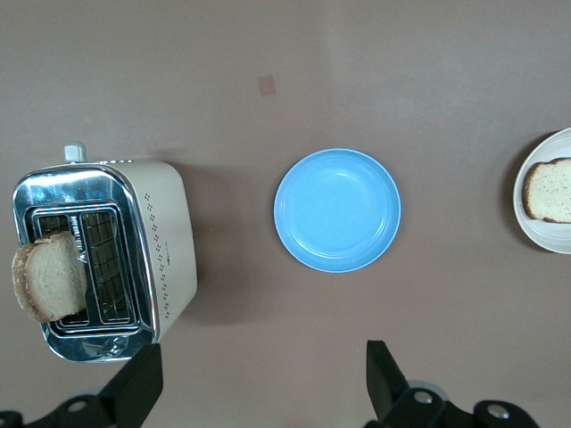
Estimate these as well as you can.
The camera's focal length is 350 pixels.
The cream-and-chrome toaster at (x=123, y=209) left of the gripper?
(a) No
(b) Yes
b
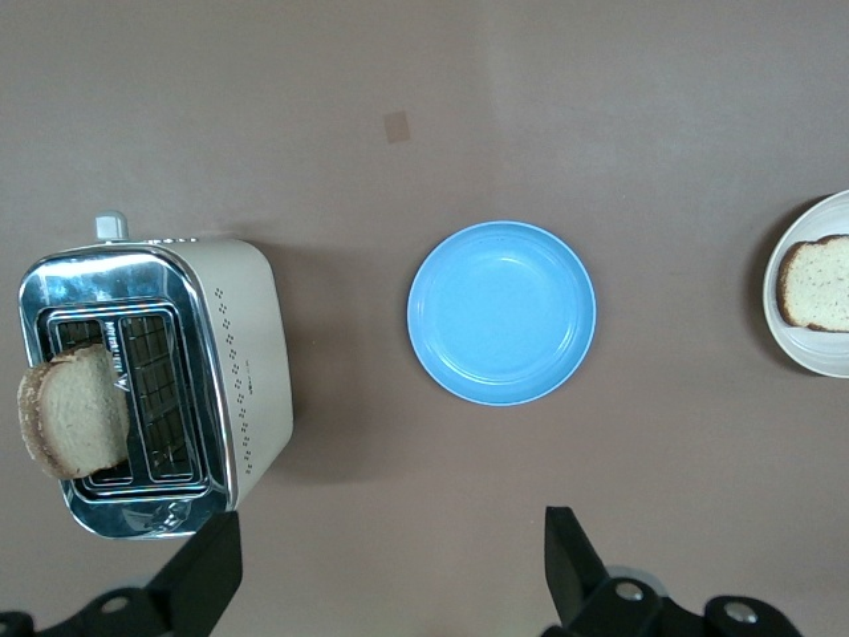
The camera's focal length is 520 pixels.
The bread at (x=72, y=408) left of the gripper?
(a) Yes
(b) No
a
